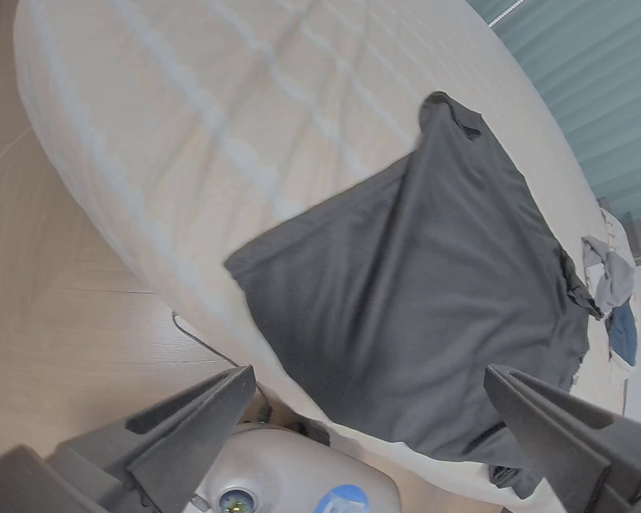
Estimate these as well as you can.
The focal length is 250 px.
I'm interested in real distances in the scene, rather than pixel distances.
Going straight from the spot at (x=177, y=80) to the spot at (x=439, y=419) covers 0.317 m.
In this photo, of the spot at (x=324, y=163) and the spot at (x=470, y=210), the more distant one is the spot at (x=470, y=210).
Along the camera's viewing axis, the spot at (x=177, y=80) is 0.145 m out.
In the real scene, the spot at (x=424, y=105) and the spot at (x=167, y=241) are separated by 0.285 m, point to point.
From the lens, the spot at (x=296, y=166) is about 0.168 m away.
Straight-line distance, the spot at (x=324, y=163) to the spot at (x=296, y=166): 0.022 m.
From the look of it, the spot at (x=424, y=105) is 0.244 m from the camera.
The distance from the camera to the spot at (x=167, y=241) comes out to 0.134 m.
